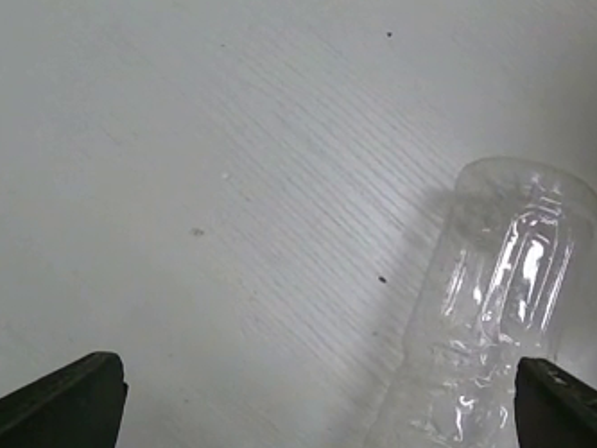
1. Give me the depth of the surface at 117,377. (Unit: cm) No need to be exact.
15 cm.
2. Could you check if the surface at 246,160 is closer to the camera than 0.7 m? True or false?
True.
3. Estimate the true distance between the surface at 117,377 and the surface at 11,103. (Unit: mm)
219 mm.
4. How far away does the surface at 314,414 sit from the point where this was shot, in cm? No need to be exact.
31 cm.
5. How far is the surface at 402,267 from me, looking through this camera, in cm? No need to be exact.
33 cm.
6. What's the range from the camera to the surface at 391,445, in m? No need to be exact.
0.29 m.
